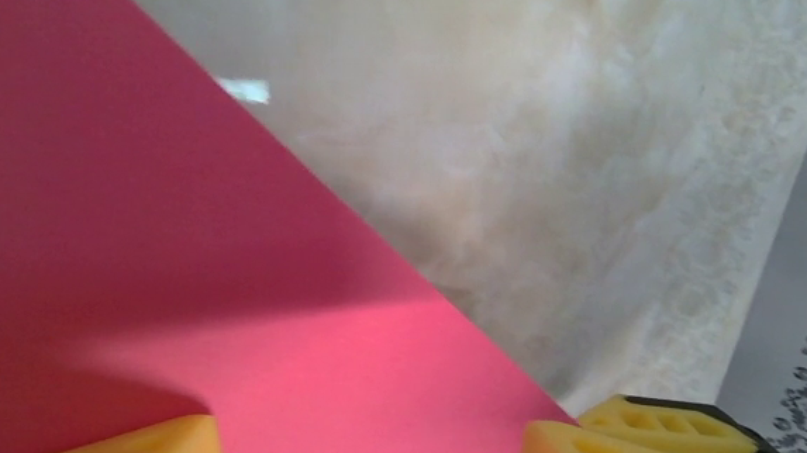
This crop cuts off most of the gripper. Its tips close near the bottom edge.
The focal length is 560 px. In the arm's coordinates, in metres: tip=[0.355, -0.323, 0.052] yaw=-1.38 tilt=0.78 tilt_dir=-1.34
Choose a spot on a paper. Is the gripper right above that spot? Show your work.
Paper: pixel (137, 252)
Spot straight below the gripper: (322, 407)
Gap right in the image ≈ -0.027 m
Gap up in the image ≈ 0.039 m
Image right, in the arm's axes = (cos(yaw), sin(yaw)) = (cos(-1.38), sin(-1.38)) = (0.190, -0.982)
Image up, in the arm's axes = (-sin(yaw), cos(yaw)) = (0.982, 0.190)
Move = gap right × image right + gap up × image up = -0.027 × (0.190, -0.982) + 0.039 × (0.982, 0.190) = (0.033, 0.034) m
Goal = tip + move = (0.355, -0.323) + (0.033, 0.034) = (0.388, -0.289) m
Distance to move = √(0.033² + 0.034²) = 0.047 m
Lined up (within 0.02 m)? 0.047 ≥ 0.02, so no
